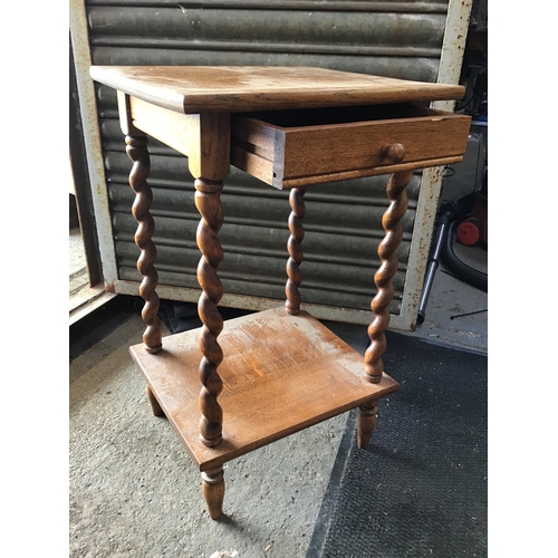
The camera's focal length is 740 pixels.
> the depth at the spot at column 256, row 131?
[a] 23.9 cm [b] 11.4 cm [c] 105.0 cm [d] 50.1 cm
[c] 105.0 cm
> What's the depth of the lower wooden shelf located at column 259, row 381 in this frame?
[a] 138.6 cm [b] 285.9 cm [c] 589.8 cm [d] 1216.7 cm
[a] 138.6 cm
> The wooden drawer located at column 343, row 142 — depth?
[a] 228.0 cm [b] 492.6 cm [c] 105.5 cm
[c] 105.5 cm
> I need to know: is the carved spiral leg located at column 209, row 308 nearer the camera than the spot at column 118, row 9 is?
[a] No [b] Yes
[b] Yes
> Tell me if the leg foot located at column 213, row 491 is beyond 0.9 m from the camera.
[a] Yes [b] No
[a] Yes
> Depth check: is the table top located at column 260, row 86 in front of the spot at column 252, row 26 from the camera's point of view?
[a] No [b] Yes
[b] Yes
